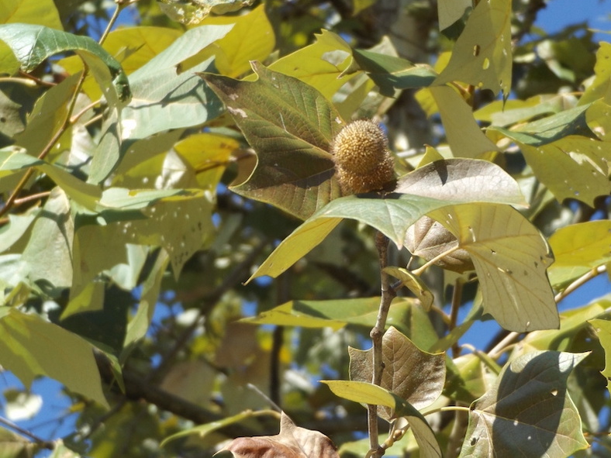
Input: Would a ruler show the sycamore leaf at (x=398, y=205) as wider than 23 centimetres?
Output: No.
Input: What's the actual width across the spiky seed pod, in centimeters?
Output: Just about 2.6 centimetres.
